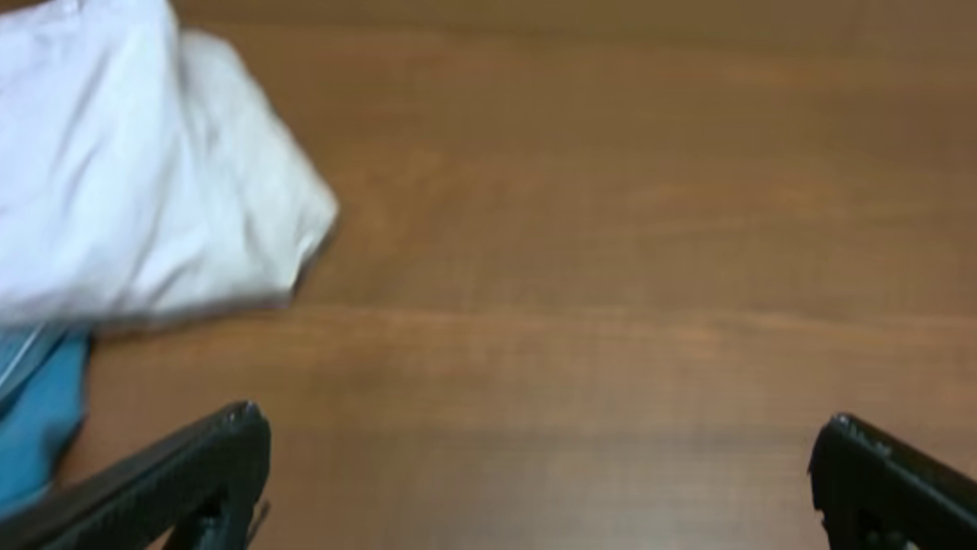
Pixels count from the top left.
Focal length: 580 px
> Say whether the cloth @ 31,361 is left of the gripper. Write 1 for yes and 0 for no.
1
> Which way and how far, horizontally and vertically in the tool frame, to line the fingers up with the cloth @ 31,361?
left: 23.0 centimeters, down: 9.1 centimeters
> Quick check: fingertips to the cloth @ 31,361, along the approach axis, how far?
about 13.2 centimeters
